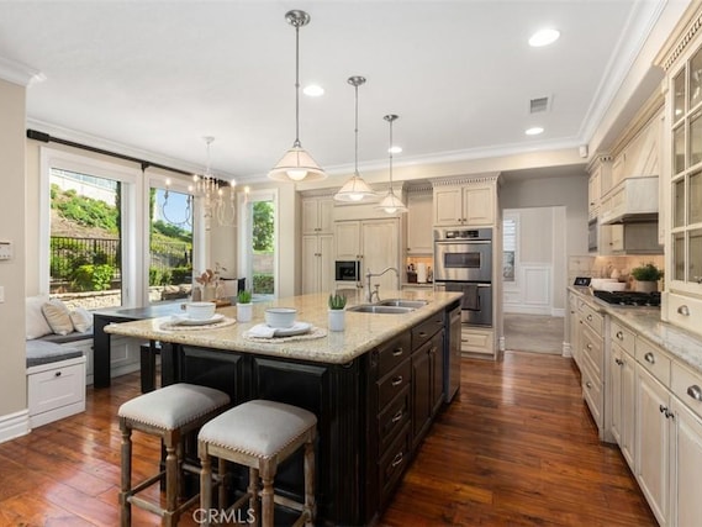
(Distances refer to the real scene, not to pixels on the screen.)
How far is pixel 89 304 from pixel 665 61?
5503 millimetres

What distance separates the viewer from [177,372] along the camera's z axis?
211cm

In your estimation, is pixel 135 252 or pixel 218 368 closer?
pixel 218 368

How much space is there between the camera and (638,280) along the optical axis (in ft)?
10.6

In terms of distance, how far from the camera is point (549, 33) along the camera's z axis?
2.41 m

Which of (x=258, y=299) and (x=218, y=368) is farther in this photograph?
(x=258, y=299)

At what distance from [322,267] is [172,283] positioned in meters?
2.20

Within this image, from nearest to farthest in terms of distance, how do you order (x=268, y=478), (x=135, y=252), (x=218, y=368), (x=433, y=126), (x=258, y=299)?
(x=268, y=478)
(x=218, y=368)
(x=433, y=126)
(x=135, y=252)
(x=258, y=299)

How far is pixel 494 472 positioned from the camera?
236 cm

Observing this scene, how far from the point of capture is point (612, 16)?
2248 millimetres

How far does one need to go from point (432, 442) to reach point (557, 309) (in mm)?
7235

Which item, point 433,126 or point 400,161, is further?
point 400,161

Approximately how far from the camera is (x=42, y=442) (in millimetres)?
2680

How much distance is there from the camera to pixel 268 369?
6.11 ft

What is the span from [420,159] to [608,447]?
3.76m

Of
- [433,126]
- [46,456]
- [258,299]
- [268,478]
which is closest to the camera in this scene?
[268,478]

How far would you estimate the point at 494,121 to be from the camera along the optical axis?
12.9 feet

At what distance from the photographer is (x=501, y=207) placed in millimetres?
5581

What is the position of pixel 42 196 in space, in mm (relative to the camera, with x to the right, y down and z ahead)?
(-3141, -680, 3876)

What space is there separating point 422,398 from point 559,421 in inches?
51.2

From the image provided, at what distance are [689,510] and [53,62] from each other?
4273 millimetres

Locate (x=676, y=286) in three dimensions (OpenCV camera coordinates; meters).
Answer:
(1.65, 0.12, 2.00)

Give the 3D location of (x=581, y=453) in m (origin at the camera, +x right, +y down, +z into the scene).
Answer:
(1.52, 1.25, 2.58)
